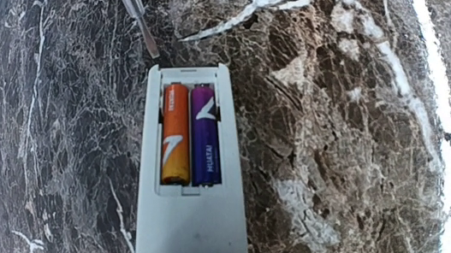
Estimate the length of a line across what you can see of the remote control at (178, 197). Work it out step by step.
True size ≈ 3.5 cm
Opposite edges: (138, 197), (243, 197)
Size in pixels = 243 - 138 = 105 px
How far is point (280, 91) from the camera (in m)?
0.126
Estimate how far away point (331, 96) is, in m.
0.114
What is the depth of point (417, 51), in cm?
9.3
